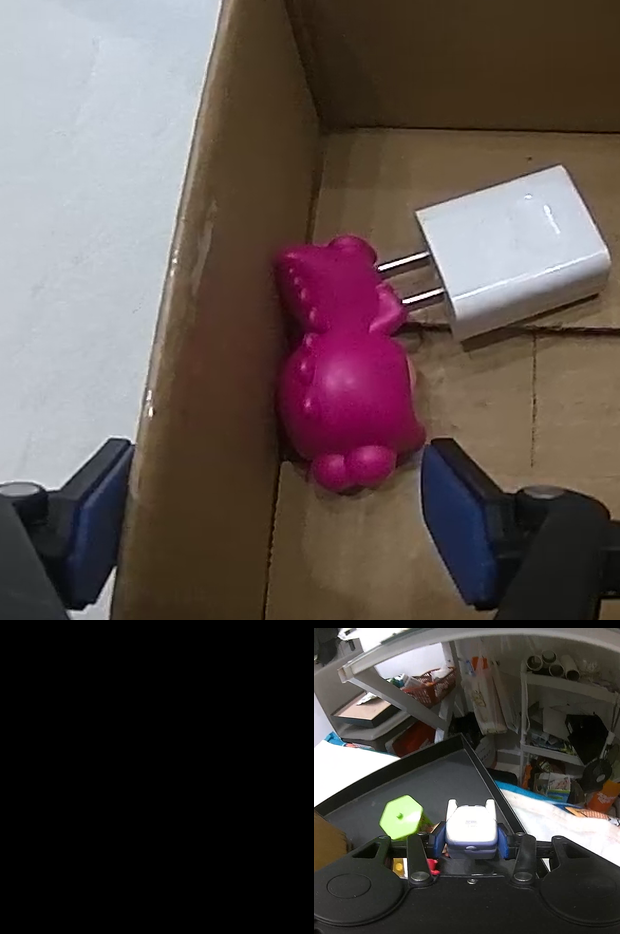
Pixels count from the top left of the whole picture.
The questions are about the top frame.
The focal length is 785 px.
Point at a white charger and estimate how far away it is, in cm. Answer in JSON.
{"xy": [514, 251], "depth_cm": 19.9}
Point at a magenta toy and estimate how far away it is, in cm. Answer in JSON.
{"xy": [346, 365], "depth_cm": 18.6}
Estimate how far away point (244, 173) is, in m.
0.177
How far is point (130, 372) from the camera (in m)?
0.239
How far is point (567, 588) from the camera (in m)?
0.075
